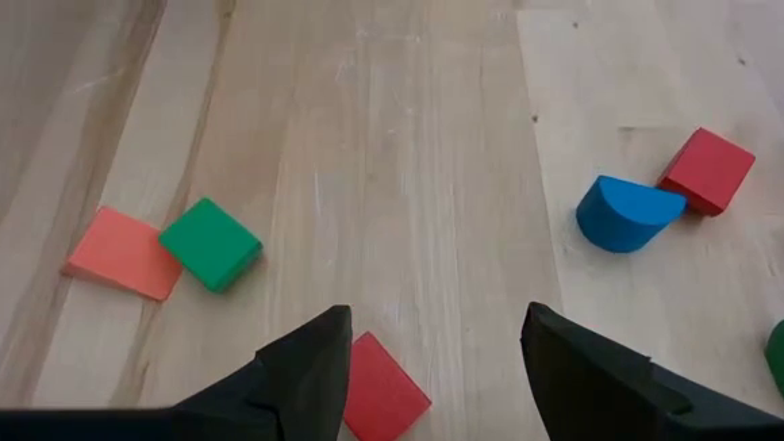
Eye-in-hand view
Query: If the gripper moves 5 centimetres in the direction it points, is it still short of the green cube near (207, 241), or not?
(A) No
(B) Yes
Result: B
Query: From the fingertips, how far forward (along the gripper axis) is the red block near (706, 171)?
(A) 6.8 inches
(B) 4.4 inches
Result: B
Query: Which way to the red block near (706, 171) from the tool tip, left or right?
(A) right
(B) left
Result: A
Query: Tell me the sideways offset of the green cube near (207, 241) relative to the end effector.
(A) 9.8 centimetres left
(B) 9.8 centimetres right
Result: A
